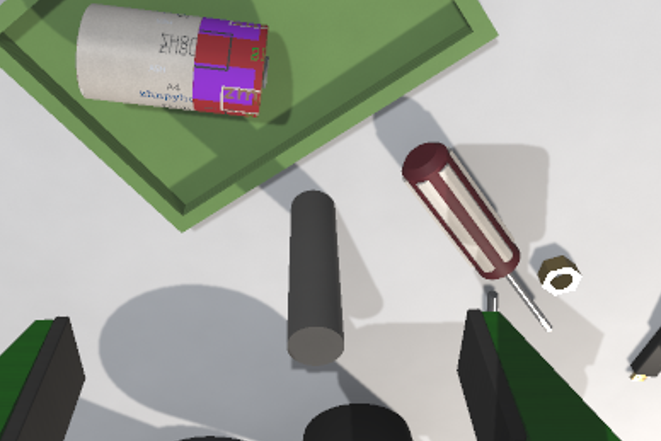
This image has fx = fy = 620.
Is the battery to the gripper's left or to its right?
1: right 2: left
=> 2: left
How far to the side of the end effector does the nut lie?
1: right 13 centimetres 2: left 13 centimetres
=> 1: right 13 centimetres
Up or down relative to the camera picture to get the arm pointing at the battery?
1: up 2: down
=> 1: up
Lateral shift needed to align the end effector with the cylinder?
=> Right 1 centimetre
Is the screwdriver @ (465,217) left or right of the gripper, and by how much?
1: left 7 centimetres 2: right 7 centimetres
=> 2: right 7 centimetres
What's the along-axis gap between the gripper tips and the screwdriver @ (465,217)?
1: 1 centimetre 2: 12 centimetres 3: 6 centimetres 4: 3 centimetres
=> 2: 12 centimetres
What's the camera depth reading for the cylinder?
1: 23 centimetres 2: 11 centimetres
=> 1: 23 centimetres
